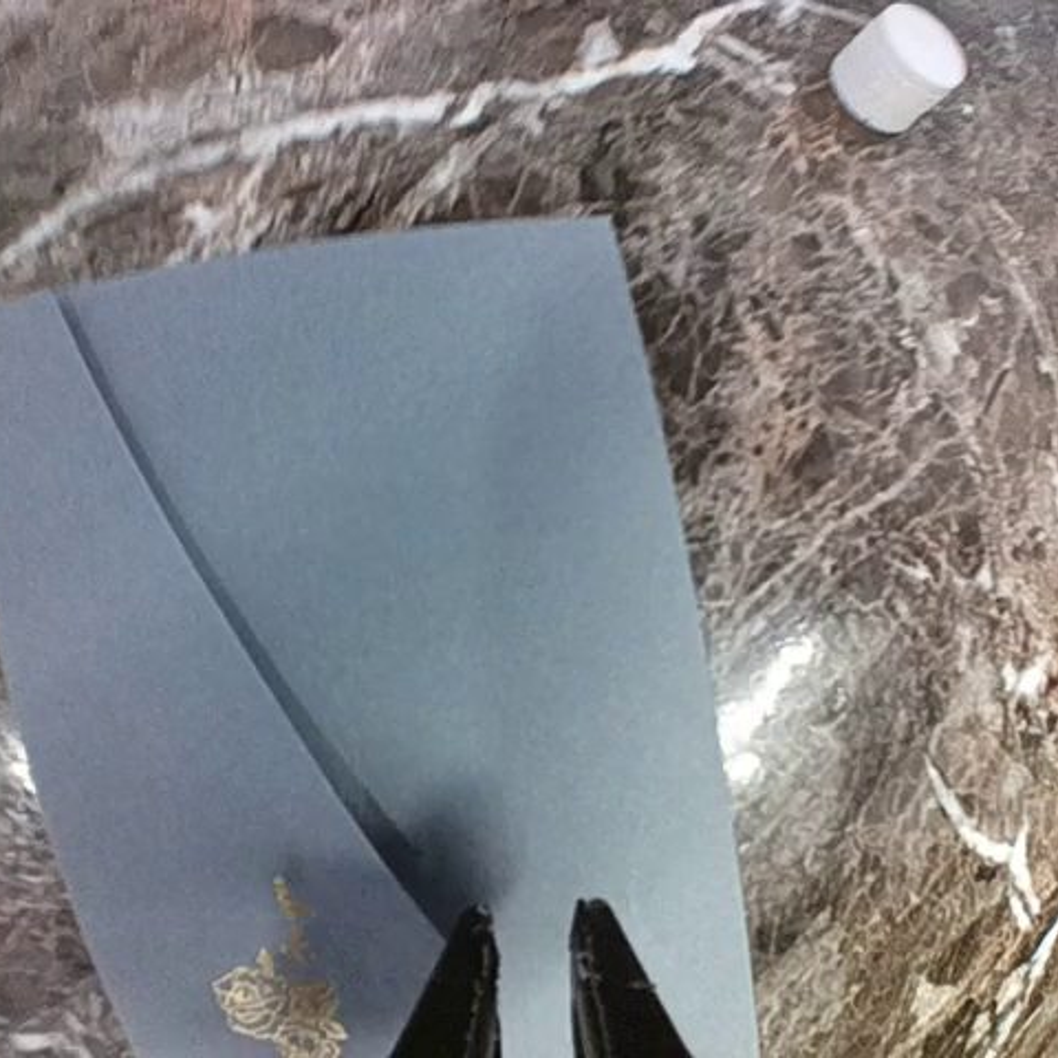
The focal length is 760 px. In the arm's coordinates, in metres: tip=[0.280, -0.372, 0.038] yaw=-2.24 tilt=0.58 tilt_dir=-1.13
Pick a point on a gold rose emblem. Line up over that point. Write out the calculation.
Gold rose emblem: at (270, 1008)
Where the gripper would land: (504, 889)
Error right in the image ~ -0.038 m
Error up in the image ~ -0.020 m
Image right, in the arm's axes = (cos(yaw), sin(yaw)) = (cos(-2.24), sin(-2.24)) = (-0.620, -0.784)
Image up, in the arm's axes = (-sin(yaw), cos(yaw)) = (0.784, -0.620)
Move = error right * image right + error up * image up = -0.038 * (-0.620, -0.784) + (-0.020) * (0.784, -0.620) = (0.008, 0.042) m
New position = tip + move = (0.280, -0.372) + (0.008, 0.042) = (0.288, -0.330) m
Length of the move = sqrt(0.008**2 + 0.042**2) = 0.043 m
Lined up already (within 0.02 m)? 0.043 >= 0.02, so no
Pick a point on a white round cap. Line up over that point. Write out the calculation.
White round cap: at (902, 65)
Where the gripper would land: (504, 889)
Error right in the image ~ 0.084 m
Error up in the image ~ 0.155 m
Image right, in the arm's axes = (cos(yaw), sin(yaw)) = (cos(-2.24), sin(-2.24)) = (-0.620, -0.784)
Image up, in the arm's axes = (-sin(yaw), cos(yaw)) = (0.784, -0.620)
Move = error right * image right + error up * image up = 0.084 * (-0.620, -0.784) + 0.155 * (0.784, -0.620) = (0.069, -0.162) m
New position = tip + move = (0.280, -0.372) + (0.069, -0.162) = (0.349, -0.534) m
Length of the move = sqrt(0.069**2 + (-0.162)**2) = 0.176 m
Lined up already (within 0.02 m)? 0.176 >= 0.02, so no
